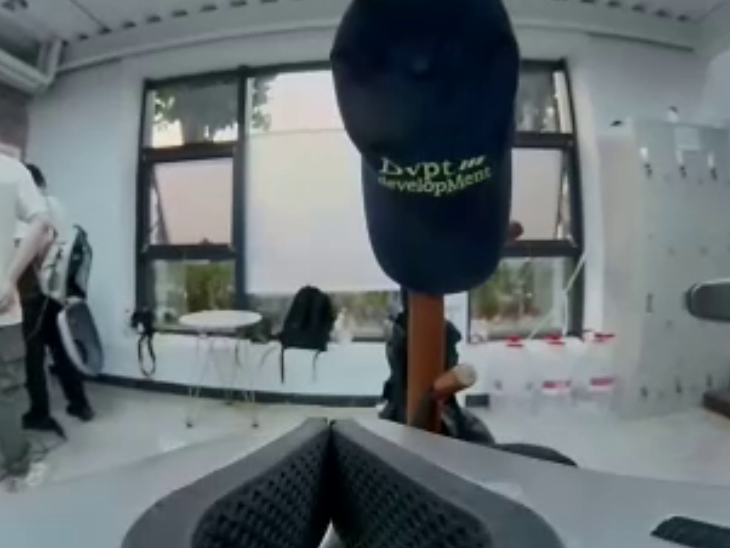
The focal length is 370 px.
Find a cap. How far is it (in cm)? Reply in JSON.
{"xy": [425, 120], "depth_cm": 25.6}
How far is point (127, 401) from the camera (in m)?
2.280
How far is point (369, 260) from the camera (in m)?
2.608
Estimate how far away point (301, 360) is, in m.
2.363
